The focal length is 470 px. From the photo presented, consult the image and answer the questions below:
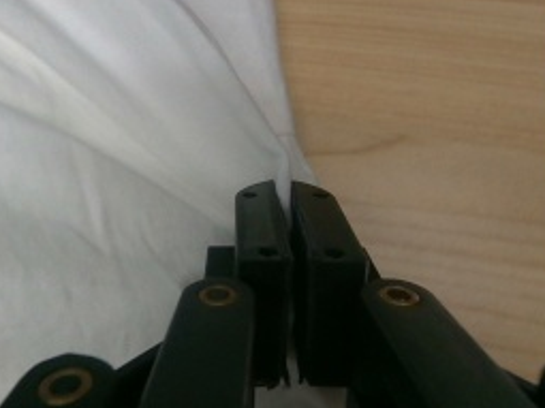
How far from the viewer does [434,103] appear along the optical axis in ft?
0.44

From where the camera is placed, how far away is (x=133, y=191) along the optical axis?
0.359ft

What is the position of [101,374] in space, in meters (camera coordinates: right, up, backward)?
(-0.022, -0.022, -0.059)

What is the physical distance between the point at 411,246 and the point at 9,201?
0.327 ft

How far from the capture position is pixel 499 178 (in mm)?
126

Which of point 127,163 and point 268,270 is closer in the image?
point 268,270

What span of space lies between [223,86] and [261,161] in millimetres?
24

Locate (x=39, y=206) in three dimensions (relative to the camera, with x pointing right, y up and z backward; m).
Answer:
(-0.057, -0.001, -0.109)

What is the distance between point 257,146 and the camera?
11.1 centimetres

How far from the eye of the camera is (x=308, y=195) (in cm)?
9.5

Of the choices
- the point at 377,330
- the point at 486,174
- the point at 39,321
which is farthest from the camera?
the point at 486,174

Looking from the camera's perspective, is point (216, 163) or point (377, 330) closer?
point (377, 330)

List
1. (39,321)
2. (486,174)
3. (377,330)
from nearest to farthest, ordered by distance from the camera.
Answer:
(377,330) → (39,321) → (486,174)

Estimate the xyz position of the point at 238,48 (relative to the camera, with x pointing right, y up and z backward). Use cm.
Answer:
(-1.0, 4.4, -12.9)

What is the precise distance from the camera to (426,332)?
0.216 ft

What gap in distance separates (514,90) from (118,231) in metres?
0.12

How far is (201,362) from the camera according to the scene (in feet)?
0.19

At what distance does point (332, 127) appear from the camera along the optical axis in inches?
5.10

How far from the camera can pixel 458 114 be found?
13.3 centimetres

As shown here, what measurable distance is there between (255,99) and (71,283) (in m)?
0.06

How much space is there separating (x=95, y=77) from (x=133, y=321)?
6.8cm

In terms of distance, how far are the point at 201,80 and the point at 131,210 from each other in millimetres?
39

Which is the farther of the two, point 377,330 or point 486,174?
point 486,174
